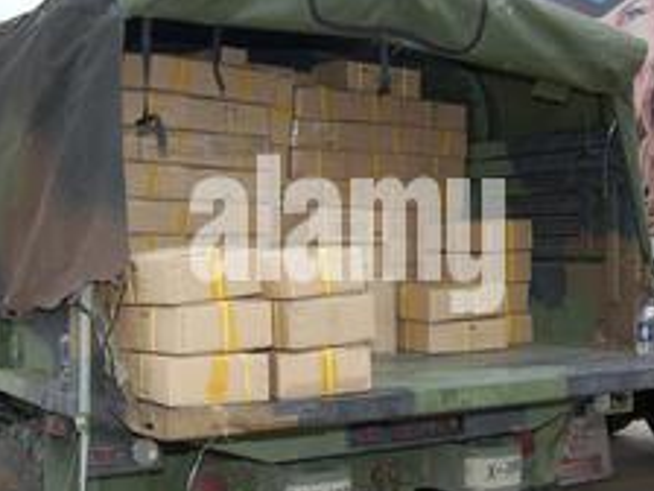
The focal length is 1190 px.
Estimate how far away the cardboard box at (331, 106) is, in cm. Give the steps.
Endpoints: (293, 101), (369, 107)
True span ≈ 35.7 cm
Span in the image = sqrt((369 - 293)^2 + (107 - 101)^2) = 76 px
Distance from the camera = focal length * true span / span in the image = 1190 * 35.7 / 76 = 559.0 cm
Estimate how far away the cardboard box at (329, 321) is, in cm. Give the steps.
Endpoints: (272, 325), (374, 316)
True span ≈ 34.4 cm
Span in the image = sqrt((374 - 272)^2 + (325 - 316)^2) = 102 px
Distance from the camera = focal length * true span / span in the image = 1190 * 34.4 / 102 = 401.3 cm
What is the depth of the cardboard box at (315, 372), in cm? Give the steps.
Endpoints: (271, 377), (372, 368)
True span ≈ 33.7 cm
Span in the image = sqrt((372 - 271)^2 + (377 - 368)^2) = 101 px
Distance from the camera = focal length * true span / span in the image = 1190 * 33.7 / 101 = 397.1 cm
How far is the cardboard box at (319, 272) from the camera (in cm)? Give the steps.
Endpoints: (264, 292), (366, 282)
True span ≈ 34.6 cm
Span in the image = sqrt((366 - 264)^2 + (292 - 282)^2) = 102 px
Distance from the camera = focal length * true span / span in the image = 1190 * 34.6 / 102 = 403.7 cm
